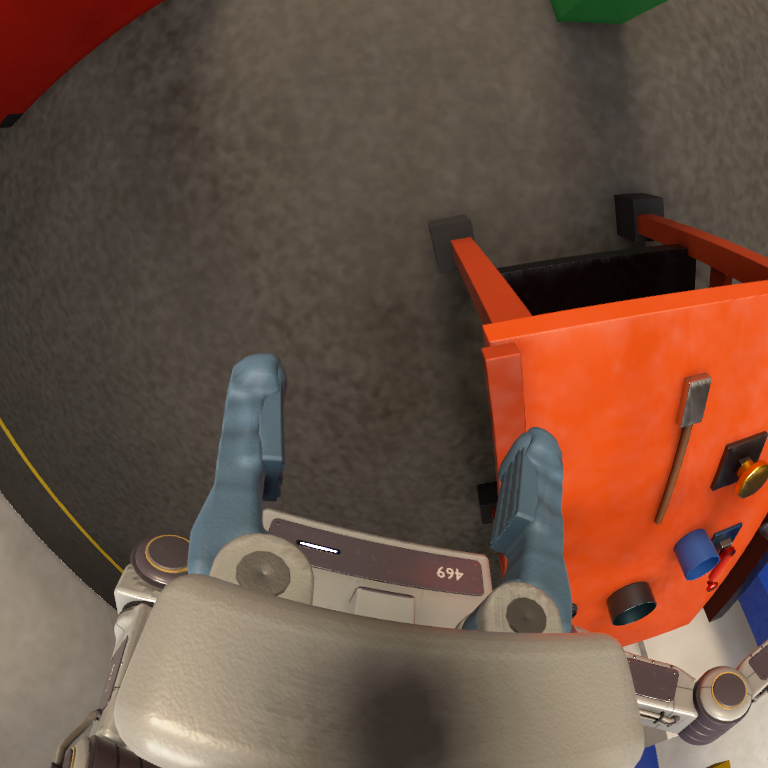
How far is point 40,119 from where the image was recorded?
35.27 inches

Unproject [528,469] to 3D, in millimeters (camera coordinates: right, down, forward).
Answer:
(41, 24, 105)

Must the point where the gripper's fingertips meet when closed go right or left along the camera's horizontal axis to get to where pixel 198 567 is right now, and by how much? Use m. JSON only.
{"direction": "left", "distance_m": 0.038}

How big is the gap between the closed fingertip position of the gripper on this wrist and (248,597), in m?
0.085

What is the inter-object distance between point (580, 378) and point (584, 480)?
7.49 inches

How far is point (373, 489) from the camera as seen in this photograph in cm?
176.9

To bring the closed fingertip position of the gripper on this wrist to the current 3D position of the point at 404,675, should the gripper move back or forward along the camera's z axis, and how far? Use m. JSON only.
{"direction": "back", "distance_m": 0.085}

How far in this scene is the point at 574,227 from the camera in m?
1.105

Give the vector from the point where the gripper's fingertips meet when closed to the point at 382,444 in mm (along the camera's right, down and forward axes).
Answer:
(-12, 242, 1498)

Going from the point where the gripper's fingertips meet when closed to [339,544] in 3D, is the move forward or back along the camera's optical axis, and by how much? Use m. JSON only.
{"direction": "forward", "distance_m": 0.303}

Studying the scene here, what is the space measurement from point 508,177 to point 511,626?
4.102 feet

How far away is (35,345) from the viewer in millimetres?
1474

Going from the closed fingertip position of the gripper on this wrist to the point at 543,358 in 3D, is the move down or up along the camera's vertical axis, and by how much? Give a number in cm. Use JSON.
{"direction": "up", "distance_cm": 4.1}

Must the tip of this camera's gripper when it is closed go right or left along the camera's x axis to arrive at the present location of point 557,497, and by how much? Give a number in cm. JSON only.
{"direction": "right", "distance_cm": 4.3}

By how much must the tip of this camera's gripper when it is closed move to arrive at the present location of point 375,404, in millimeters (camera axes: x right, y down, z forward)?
(-38, 69, 1394)

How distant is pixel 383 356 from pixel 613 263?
0.846 m

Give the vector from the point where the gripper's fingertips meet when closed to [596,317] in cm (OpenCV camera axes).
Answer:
(24.7, -9.0, 29.2)

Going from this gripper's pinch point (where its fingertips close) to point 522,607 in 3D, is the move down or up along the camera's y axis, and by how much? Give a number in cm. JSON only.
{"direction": "down", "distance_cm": 3.3}

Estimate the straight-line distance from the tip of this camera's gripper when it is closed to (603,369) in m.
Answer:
0.412

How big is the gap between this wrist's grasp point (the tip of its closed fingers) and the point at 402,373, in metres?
1.316
